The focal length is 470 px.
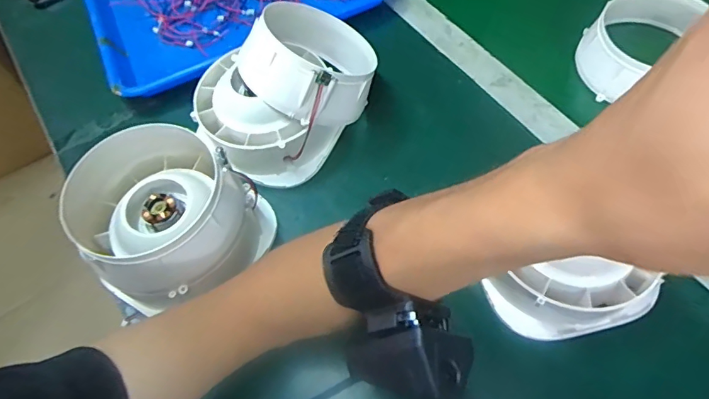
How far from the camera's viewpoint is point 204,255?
0.34 meters

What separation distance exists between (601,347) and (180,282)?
32.0cm

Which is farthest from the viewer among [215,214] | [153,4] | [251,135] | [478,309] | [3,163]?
[3,163]

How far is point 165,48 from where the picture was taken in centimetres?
54.0

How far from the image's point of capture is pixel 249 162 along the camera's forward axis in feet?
1.46

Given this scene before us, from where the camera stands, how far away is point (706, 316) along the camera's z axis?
0.36m

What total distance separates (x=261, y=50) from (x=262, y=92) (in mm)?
35

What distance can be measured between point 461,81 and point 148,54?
0.35m

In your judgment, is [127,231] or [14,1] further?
[14,1]

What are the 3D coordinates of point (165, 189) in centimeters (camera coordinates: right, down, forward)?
(-15.1, -0.8, 37.4)

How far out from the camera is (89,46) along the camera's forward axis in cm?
50.1

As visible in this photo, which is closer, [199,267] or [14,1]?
[199,267]

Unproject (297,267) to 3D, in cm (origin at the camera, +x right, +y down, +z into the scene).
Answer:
(-3.7, 4.4, 30.1)

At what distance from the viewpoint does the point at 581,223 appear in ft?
0.47

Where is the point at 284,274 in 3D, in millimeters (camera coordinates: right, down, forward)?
(-45, 48, 300)

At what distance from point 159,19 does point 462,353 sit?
0.52 metres

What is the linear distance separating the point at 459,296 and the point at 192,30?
41.7 cm

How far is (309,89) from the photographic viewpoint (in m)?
0.39

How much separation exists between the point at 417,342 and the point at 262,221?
24.1 centimetres

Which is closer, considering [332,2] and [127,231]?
[127,231]

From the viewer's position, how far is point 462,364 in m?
0.22

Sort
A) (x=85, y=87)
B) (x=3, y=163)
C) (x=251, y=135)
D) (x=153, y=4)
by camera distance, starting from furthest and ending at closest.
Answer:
(x=3, y=163), (x=153, y=4), (x=85, y=87), (x=251, y=135)

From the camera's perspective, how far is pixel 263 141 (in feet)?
1.37
